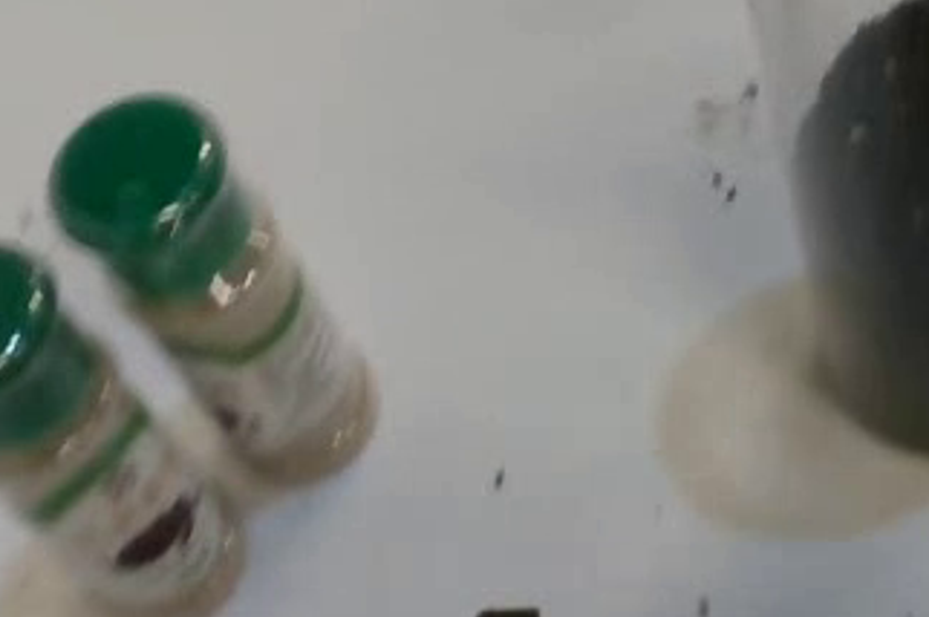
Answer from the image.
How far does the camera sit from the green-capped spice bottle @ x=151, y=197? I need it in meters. 0.347 meters, roughly.
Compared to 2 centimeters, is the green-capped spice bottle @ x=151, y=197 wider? yes
